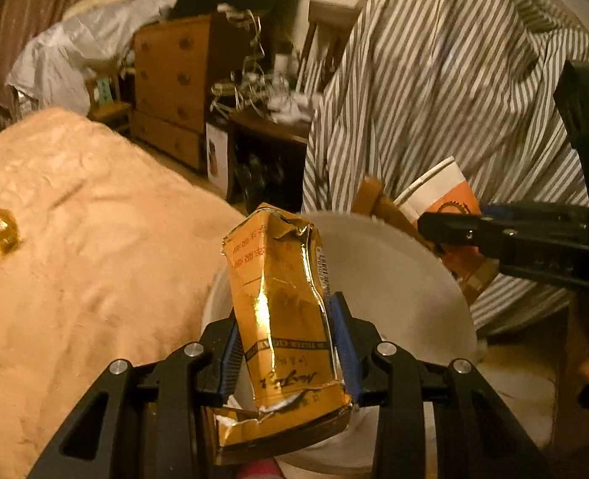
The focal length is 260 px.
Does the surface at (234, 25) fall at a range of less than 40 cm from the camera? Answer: No
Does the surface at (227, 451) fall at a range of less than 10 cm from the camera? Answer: Yes
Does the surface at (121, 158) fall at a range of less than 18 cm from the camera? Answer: No
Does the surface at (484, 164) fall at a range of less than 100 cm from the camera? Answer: Yes
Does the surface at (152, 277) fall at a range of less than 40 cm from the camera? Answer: Yes
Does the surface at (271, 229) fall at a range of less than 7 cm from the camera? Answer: No
